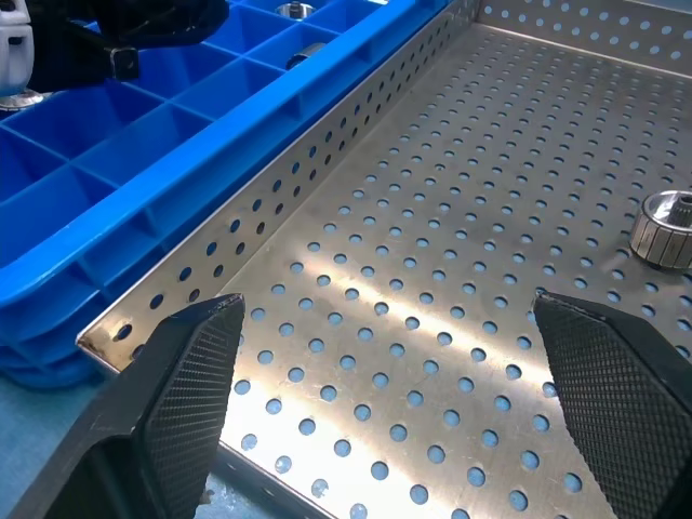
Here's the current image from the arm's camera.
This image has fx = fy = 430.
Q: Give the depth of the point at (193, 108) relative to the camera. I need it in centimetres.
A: 23.8 cm.
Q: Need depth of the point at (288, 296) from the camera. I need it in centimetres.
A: 20.4 cm.
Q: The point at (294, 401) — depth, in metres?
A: 0.173 m.
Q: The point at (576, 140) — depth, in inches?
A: 11.6 in.
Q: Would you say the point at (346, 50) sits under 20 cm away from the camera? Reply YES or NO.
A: NO.
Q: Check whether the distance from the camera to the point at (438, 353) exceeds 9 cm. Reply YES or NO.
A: YES.
